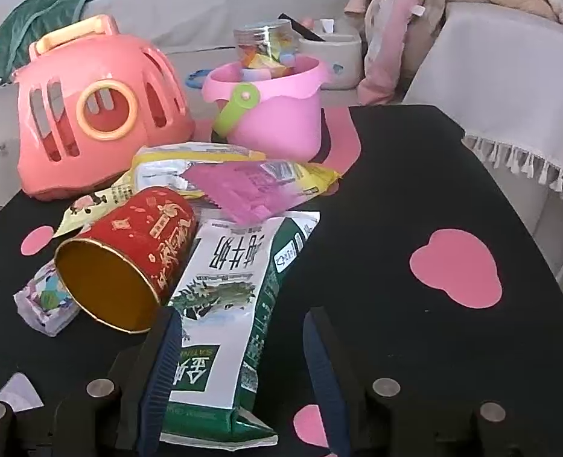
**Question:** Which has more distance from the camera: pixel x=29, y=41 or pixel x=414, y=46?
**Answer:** pixel x=29, y=41

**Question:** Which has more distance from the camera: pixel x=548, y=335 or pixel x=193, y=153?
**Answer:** pixel x=193, y=153

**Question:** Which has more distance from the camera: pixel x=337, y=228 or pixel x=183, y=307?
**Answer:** pixel x=337, y=228

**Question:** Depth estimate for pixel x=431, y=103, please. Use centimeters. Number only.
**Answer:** 49.6

